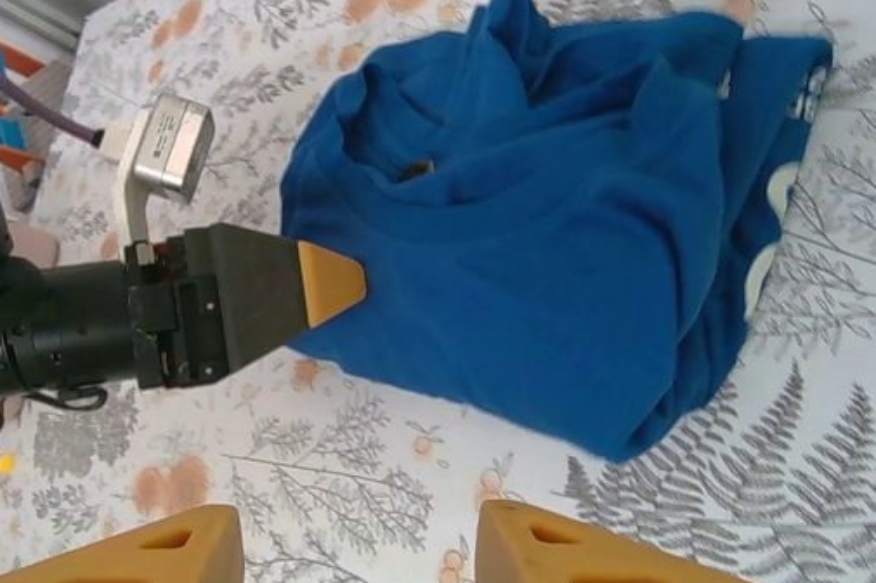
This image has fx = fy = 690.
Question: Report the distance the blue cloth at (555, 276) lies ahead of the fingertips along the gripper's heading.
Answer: 5.9 in

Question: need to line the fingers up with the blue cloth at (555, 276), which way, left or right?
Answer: right

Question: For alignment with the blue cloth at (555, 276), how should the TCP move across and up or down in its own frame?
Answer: right 2.8 in and down 1.2 in

